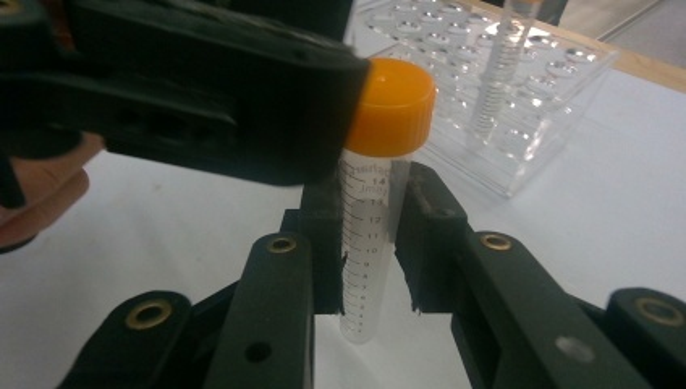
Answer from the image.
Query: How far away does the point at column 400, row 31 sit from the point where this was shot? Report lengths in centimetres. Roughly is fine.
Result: 23cm
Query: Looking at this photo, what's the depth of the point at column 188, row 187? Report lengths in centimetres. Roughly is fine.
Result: 23cm
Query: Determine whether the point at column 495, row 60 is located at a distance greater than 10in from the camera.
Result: Nope
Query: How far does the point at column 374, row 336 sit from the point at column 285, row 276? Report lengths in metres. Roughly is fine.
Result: 0.12m
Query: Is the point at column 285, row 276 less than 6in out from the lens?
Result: Yep
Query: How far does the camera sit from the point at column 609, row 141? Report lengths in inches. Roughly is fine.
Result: 10in
